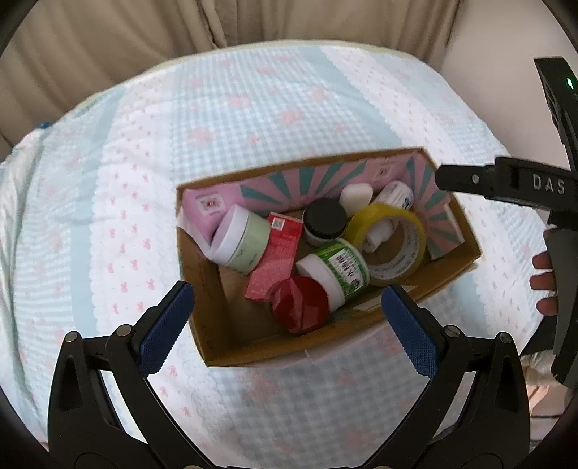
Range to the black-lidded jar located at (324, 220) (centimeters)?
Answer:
25.6 centimeters
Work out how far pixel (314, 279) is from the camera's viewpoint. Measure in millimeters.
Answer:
202 millimeters
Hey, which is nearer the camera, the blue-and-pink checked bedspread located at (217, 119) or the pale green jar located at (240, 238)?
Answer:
the pale green jar
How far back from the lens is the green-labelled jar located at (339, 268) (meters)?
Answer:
0.211 meters
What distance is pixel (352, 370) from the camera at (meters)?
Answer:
0.219 meters
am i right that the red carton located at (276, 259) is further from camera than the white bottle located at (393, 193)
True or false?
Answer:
false
